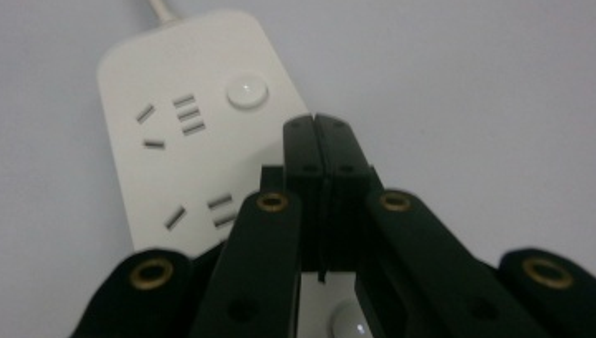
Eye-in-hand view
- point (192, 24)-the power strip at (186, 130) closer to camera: power strip at (186, 130)
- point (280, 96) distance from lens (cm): 12.6
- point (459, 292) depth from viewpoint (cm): 5.5
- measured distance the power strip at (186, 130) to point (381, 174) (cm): 8.0
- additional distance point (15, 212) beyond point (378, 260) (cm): 7.5
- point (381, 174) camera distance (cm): 15.0
